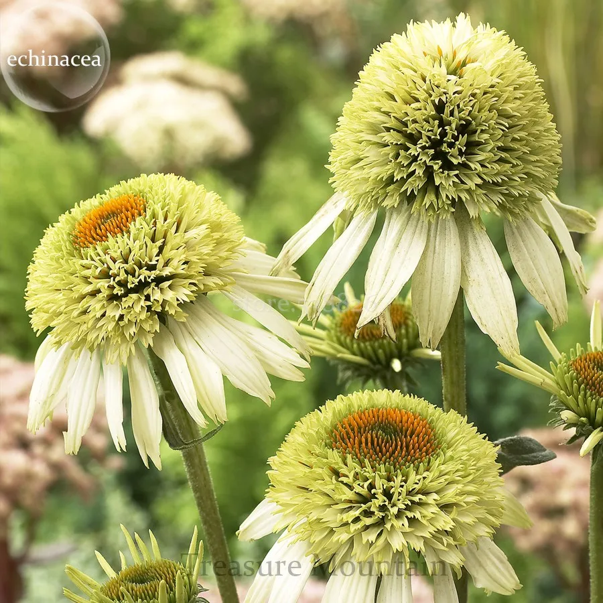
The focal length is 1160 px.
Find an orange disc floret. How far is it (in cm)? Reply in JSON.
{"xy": [385, 437], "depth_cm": 27.8}
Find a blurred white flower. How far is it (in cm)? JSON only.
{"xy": [171, 113], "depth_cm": 83.5}
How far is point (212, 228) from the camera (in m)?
0.31
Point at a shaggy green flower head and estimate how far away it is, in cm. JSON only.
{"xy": [387, 480], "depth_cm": 27.8}
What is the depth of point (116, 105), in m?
0.85
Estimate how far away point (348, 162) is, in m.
0.30
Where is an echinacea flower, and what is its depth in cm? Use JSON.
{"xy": [445, 180], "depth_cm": 27.9}
